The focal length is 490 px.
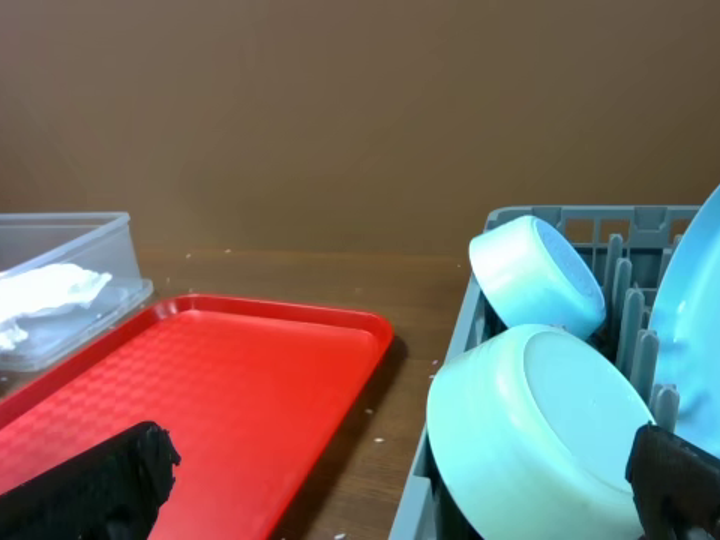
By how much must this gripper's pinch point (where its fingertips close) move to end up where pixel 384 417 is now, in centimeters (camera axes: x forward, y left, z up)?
(28.5, -1.3, -8.1)

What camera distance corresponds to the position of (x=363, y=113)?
598 millimetres

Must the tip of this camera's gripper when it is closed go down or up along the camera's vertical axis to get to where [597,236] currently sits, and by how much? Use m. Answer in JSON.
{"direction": "up", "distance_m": 0.068}

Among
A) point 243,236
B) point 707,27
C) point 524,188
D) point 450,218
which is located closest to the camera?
point 707,27

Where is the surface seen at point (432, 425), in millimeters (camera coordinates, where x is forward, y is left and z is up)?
(221, -34, -71)

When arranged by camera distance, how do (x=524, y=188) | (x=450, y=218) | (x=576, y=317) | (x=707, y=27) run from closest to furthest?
(x=576, y=317) → (x=707, y=27) → (x=524, y=188) → (x=450, y=218)

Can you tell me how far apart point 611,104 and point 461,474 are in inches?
17.90

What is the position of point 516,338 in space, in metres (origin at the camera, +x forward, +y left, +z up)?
(0.227, -0.075, -0.033)

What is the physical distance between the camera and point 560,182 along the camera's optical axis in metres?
0.548

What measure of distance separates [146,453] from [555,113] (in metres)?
0.540

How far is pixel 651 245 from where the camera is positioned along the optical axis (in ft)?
1.466

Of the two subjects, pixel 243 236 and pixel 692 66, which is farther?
pixel 243 236

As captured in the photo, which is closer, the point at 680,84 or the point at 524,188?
the point at 680,84

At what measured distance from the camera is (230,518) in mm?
314

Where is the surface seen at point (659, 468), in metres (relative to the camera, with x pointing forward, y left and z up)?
(0.081, -0.053, -0.035)

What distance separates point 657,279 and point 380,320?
10.92 inches

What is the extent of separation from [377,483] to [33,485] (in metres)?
0.284

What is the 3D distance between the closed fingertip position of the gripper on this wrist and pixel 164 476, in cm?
4.5

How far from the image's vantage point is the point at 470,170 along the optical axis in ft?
1.904

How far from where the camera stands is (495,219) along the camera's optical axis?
467 mm

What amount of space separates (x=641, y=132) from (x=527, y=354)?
0.405m

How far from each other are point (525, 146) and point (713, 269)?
27.8 centimetres

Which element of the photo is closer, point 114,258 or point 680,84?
point 680,84

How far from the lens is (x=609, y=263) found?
16.17 inches

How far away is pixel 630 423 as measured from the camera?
0.713ft

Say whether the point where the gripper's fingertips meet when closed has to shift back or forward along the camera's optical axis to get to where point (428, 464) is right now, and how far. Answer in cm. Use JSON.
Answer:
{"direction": "forward", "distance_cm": 11.9}

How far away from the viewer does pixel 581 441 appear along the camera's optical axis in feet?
0.630
